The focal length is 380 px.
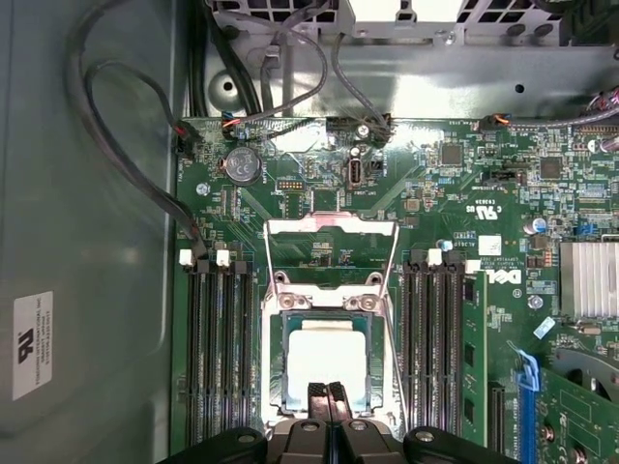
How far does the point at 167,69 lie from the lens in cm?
21.8

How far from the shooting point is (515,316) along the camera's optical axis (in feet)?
0.720

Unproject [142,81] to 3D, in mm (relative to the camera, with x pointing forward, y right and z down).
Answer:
(189, -83, -77)

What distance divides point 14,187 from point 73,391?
0.076 meters

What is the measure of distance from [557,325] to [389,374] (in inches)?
3.99

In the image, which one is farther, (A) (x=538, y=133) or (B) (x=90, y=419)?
(A) (x=538, y=133)

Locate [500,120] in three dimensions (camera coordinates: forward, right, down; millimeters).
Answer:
(205, 103, -63)

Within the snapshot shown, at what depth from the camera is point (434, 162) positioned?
0.224m

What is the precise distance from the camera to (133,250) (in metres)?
0.183

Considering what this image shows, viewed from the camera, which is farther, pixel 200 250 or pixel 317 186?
pixel 317 186

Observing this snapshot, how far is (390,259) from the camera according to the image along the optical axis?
220 millimetres

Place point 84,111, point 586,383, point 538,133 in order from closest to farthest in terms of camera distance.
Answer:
point 84,111, point 586,383, point 538,133

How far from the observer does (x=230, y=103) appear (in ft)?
0.800

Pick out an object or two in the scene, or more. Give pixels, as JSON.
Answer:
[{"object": "cpu cover", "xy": [329, 225]}]

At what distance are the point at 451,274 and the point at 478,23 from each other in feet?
0.508

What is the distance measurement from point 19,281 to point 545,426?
238mm

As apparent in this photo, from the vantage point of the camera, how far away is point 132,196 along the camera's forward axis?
18.1cm

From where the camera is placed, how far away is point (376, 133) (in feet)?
0.738
